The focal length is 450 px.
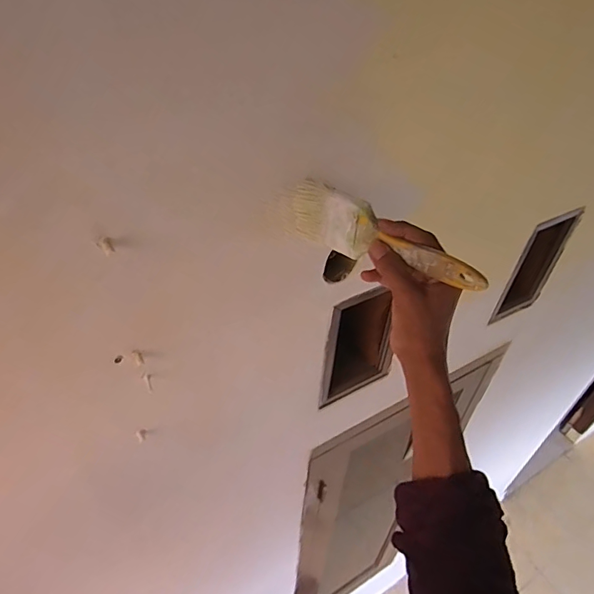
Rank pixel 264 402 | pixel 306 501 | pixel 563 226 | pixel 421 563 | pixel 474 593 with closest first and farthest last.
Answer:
pixel 474 593 → pixel 421 563 → pixel 264 402 → pixel 563 226 → pixel 306 501

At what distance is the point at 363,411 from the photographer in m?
0.885

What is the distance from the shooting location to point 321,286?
58.0 centimetres

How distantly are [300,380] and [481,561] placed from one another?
1.291 ft

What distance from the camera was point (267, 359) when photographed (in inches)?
24.62

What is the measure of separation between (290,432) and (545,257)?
622 millimetres

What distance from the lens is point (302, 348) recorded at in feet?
2.133

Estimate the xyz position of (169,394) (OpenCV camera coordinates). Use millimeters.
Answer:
(-156, 120, 549)

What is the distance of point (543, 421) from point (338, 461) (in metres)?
1.574

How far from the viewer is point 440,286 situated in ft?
1.335

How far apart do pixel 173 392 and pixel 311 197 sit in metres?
0.292

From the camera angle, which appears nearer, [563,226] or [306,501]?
[563,226]

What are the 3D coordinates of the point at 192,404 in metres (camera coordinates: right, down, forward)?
(-0.138, 0.141, 0.588)

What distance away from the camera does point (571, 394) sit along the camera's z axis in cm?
203.0

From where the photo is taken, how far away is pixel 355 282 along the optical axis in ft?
1.997

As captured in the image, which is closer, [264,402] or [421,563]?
[421,563]

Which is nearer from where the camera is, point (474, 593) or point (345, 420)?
point (474, 593)

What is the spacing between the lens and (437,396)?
1.294 ft

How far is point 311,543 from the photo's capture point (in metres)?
1.289

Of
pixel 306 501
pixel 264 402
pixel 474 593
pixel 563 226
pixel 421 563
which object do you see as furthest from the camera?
pixel 306 501

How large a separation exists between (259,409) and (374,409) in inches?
12.09

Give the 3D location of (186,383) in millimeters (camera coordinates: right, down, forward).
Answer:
(-137, 107, 553)

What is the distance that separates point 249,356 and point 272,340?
37 millimetres
